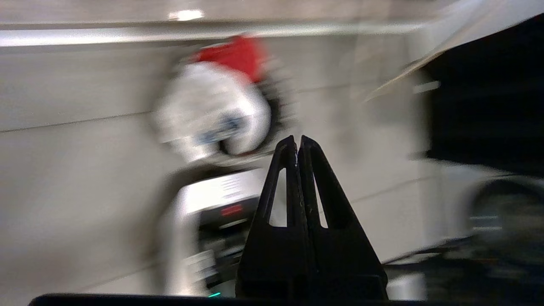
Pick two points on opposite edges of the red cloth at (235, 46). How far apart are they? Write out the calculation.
Actual size ≈ 9.7 cm
Endpoints: (229, 66), (240, 35)
Apparent size = sqrt((240 - 229)^2 + (66 - 35)^2) = 33 px
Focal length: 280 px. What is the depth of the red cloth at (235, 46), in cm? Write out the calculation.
Distance from the camera = focal length * actual size / apparent size = 280 * 9.7 / 33 = 82.3 cm
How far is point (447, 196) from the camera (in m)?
1.642
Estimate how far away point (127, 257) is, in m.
1.099
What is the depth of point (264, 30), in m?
1.101
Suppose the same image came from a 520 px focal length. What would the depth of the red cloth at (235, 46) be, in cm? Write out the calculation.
Distance from the camera = focal length * actual size / apparent size = 520 * 9.7 / 33 = 152.8 cm
